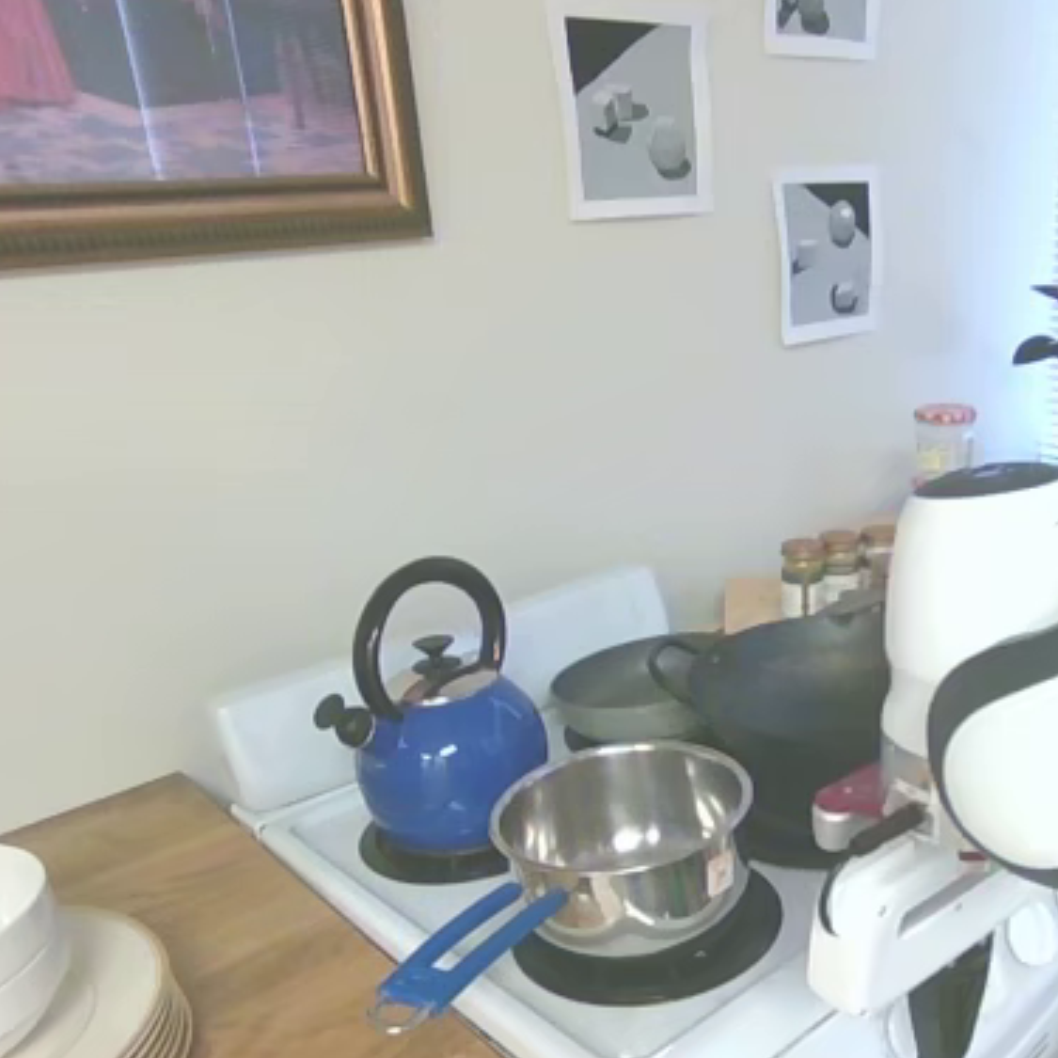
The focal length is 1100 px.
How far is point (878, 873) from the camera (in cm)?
52.1
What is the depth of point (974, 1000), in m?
0.621
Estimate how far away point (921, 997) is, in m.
0.613
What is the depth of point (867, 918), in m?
0.515
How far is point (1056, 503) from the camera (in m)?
0.470
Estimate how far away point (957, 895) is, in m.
0.561
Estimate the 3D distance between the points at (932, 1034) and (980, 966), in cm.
4.8
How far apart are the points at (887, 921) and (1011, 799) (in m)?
0.151
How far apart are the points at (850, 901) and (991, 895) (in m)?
0.106
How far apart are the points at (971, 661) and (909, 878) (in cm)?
15.3
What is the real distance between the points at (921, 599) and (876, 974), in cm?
18.2
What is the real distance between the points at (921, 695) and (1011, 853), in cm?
12.6
